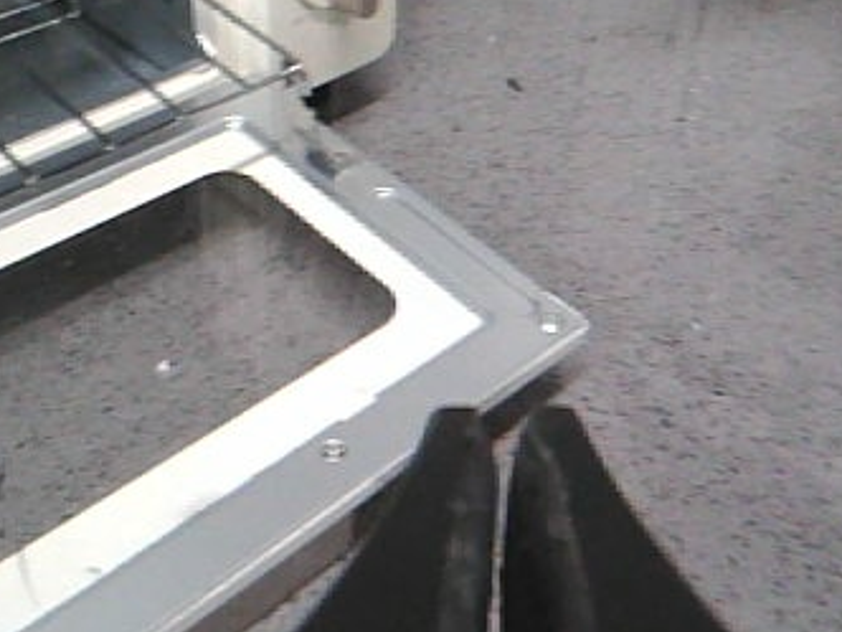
Along the gripper's pointing direction, the oven lies ahead of the fingertips by 25 cm.
Compared with the jaws, the oven is off to the left.
